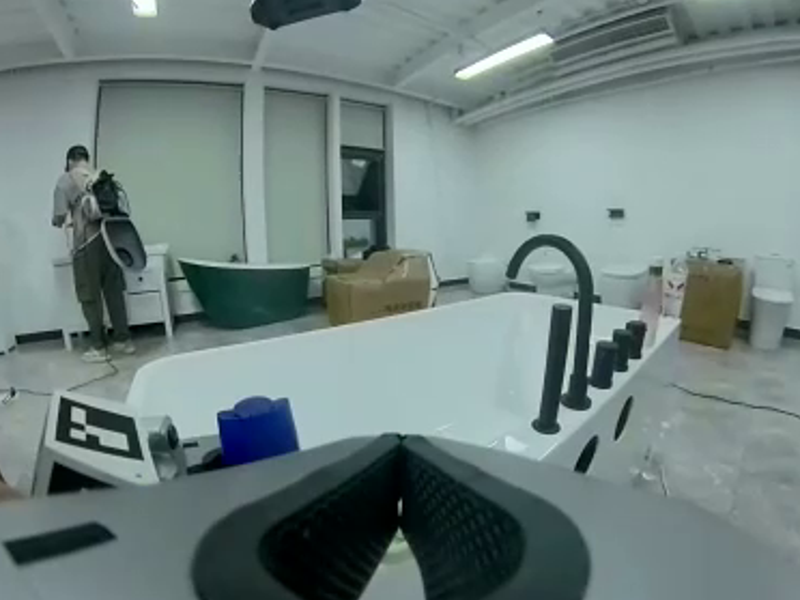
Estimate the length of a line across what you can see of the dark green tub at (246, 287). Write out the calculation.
True size ≈ 114.5 cm
Opposite edges: (192, 292), (308, 299)
Size in the image = √((308 - 192)² + (299 - 292)²) = 116 px
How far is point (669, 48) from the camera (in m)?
2.102
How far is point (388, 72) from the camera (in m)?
3.732
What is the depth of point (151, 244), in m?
2.942
